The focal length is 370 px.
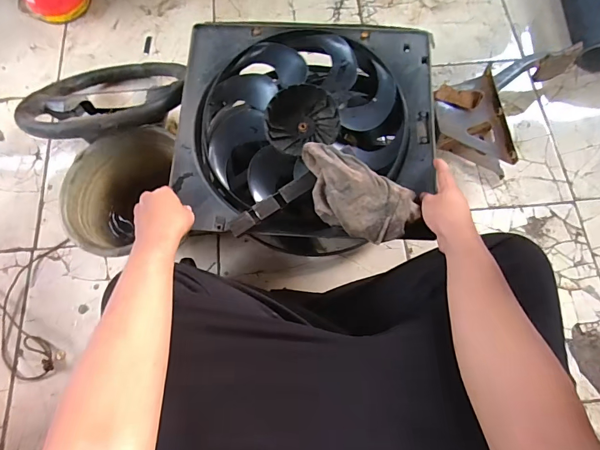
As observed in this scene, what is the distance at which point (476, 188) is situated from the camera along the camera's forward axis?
83.9 cm

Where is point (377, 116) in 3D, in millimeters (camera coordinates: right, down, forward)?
(135, -189, 650)

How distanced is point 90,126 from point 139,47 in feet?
1.202

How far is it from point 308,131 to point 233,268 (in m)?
0.324

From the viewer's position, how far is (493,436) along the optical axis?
0.402 m

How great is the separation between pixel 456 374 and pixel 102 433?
38.8 cm

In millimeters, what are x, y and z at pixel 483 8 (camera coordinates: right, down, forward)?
(479, -565, 976)

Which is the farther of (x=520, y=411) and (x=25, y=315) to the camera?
(x=25, y=315)

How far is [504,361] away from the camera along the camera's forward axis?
41.4cm

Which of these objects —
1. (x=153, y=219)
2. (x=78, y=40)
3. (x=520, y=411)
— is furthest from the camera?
(x=78, y=40)

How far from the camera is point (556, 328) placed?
1.704 feet

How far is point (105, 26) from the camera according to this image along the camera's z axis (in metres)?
0.948

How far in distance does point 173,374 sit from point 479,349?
38.7cm

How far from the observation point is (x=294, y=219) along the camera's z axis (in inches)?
29.75

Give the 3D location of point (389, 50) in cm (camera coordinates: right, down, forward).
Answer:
(16.7, -32.8, 69.9)

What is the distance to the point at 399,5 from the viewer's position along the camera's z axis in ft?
3.212

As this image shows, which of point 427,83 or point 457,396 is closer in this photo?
point 457,396

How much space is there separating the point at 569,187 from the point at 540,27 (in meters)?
0.449

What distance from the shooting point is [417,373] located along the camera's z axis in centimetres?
47.0

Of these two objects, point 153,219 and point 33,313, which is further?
point 33,313

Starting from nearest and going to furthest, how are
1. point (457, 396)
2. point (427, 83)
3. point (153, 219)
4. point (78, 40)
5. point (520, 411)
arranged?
point (520, 411)
point (457, 396)
point (153, 219)
point (427, 83)
point (78, 40)

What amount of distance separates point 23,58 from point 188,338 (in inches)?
34.20

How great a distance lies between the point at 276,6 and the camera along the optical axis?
97.2 cm
